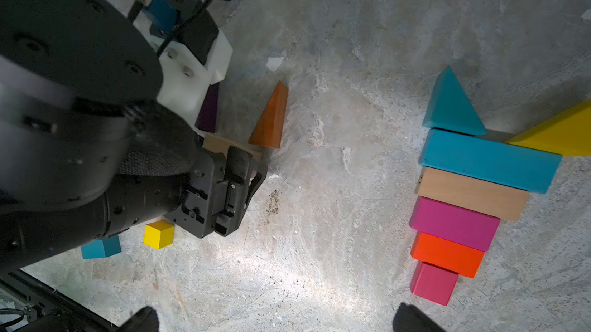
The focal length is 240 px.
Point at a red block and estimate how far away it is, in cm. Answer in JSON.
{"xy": [432, 284], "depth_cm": 21.9}
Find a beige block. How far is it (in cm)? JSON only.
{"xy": [499, 200], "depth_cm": 20.0}
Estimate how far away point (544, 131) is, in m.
0.181
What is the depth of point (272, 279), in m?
0.280
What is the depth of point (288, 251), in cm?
27.1
